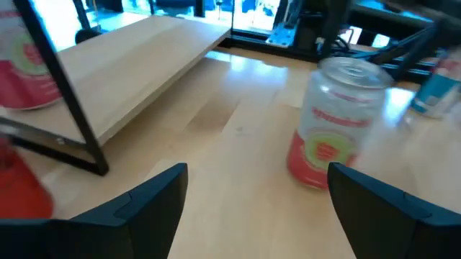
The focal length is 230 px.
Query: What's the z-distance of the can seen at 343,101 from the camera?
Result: 180 mm
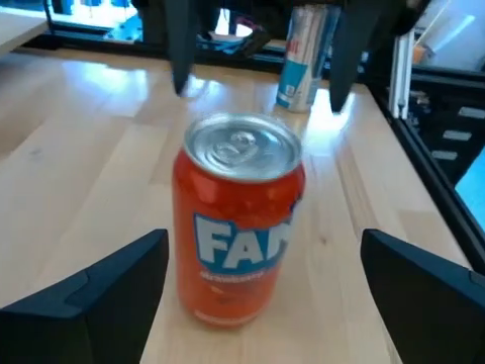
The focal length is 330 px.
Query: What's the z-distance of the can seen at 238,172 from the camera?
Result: 128 mm
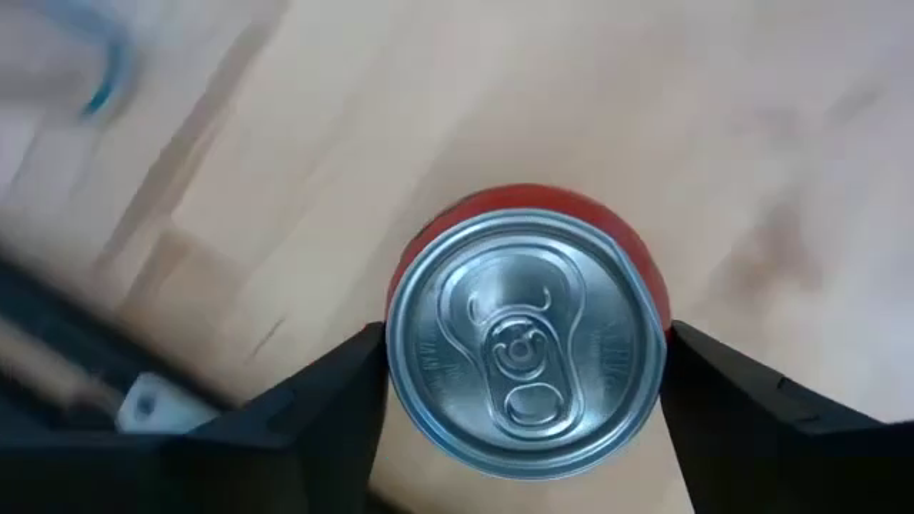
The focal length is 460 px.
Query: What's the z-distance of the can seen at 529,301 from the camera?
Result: 88 mm
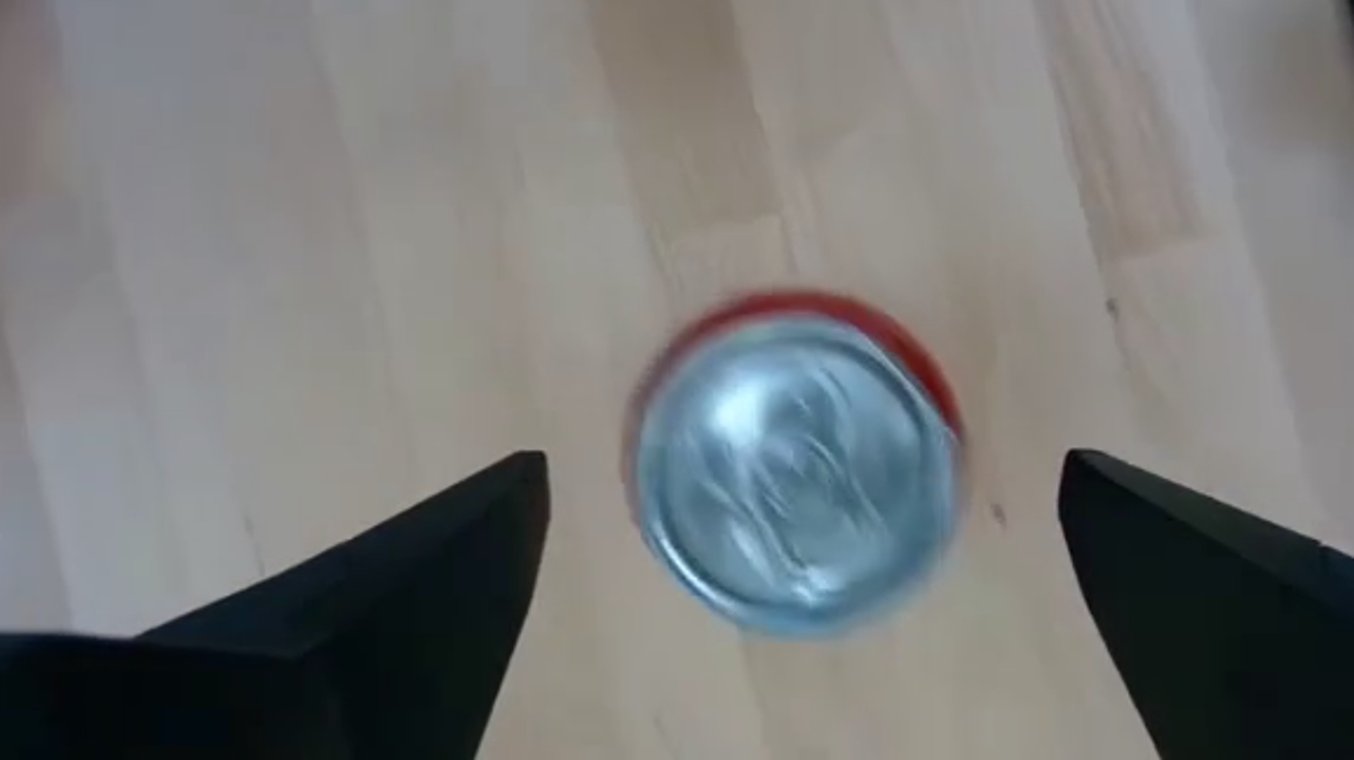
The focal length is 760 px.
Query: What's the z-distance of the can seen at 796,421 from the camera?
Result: 238 mm
